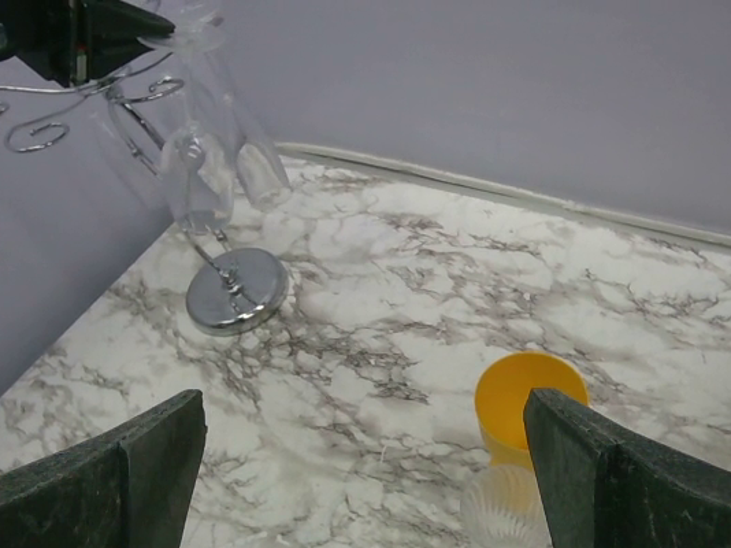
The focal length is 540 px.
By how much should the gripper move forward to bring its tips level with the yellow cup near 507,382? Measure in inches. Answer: Close to 6.0 in.
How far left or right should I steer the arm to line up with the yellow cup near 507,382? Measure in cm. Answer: 10.0 cm to the right.
